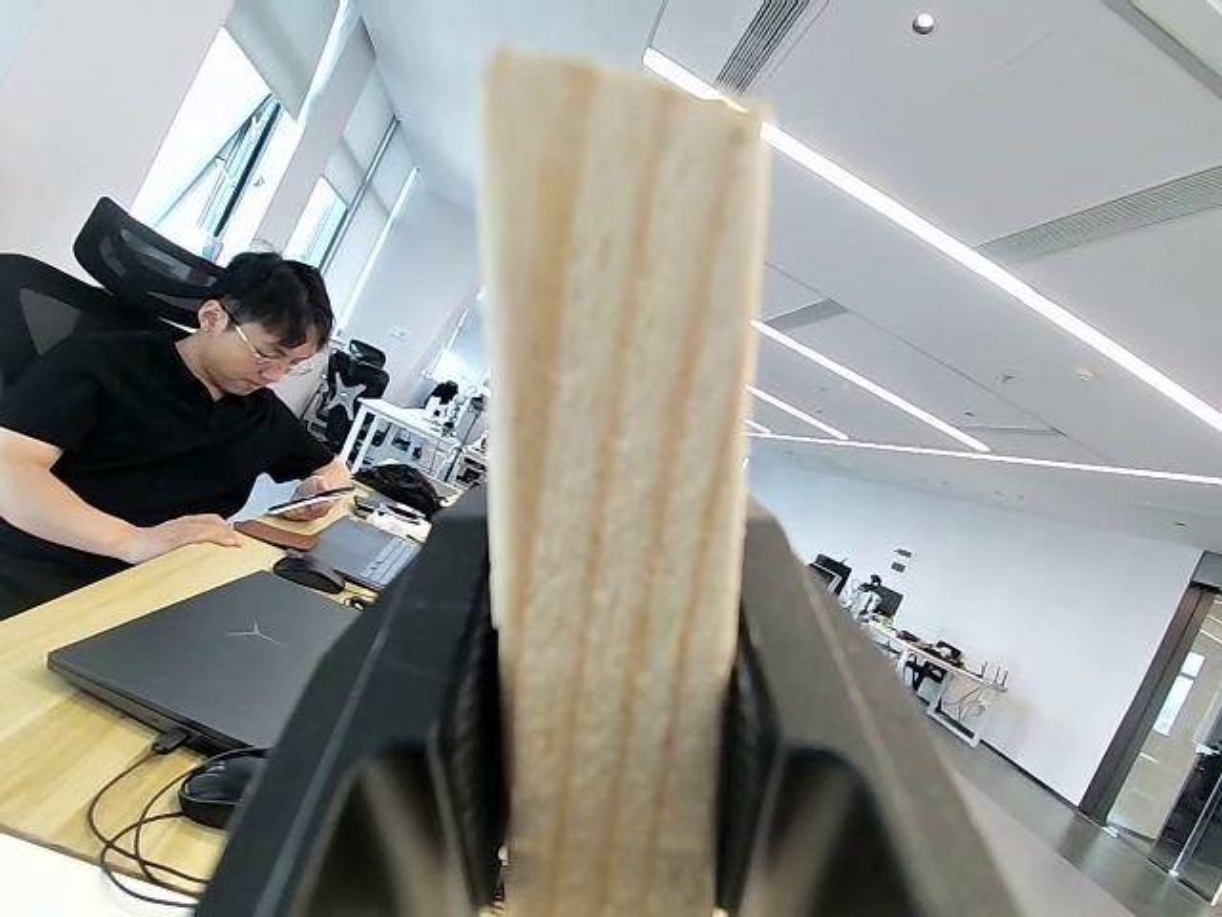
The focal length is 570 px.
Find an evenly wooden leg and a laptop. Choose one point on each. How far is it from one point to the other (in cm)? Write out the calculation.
Evenly wooden leg: pixel (625, 186), depth ≈ 5.5 cm
Laptop: pixel (214, 667), depth ≈ 57.4 cm
Offset across the image ≈ 44.8 cm
Depth offset = 57.4 - 5.5 = 51.9 cm
Distance = √(offset across the image² + depth offset²) = √(44.8² + 51.9²) = 68.6 cm
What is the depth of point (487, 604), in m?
0.064
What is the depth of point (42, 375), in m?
0.919
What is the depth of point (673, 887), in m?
0.068
